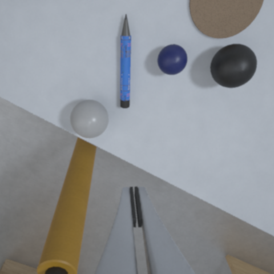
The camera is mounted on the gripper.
Estimate how far from the lens the marker seen at (125, 64) is. A rough figure will do. Write numbers in words.
Thirty-four centimetres.
Is the ball seen at (89, 119) left or right of the gripper, and by how much? A rough figure will do. Write numbers in words.
Four centimetres left.
How far should the end effector advance along its axis to be level with the ball seen at (89, 119)? A rough figure will do. Write numbers in words.
Twenty centimetres.
Is the gripper lined up with the marker seen at (125, 64) to within 1.5 centimetres? Return a boolean.
False
